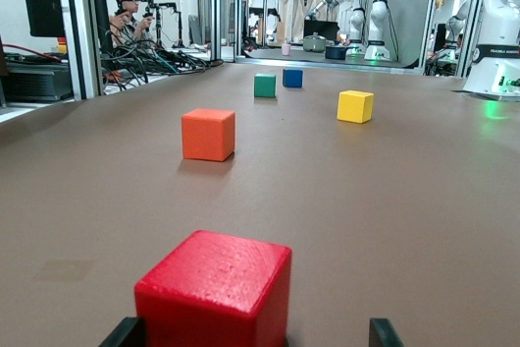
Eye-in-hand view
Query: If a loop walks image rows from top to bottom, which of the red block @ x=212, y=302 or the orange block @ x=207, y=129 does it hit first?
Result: The orange block.
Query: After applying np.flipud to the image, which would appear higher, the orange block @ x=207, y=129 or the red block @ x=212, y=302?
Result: The red block.
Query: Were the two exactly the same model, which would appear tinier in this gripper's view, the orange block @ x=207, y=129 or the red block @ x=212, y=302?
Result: The orange block.
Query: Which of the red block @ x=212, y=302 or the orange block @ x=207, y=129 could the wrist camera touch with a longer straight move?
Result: The orange block.
